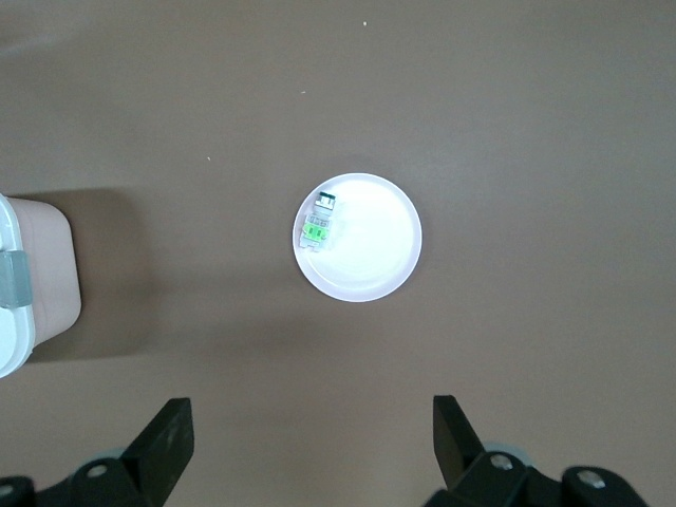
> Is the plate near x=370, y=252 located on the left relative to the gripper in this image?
No
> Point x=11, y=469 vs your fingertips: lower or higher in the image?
Lower
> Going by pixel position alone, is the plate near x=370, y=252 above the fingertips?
Yes
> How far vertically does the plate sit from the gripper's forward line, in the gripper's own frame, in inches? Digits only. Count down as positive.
-0.5
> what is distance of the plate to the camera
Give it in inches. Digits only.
23.7
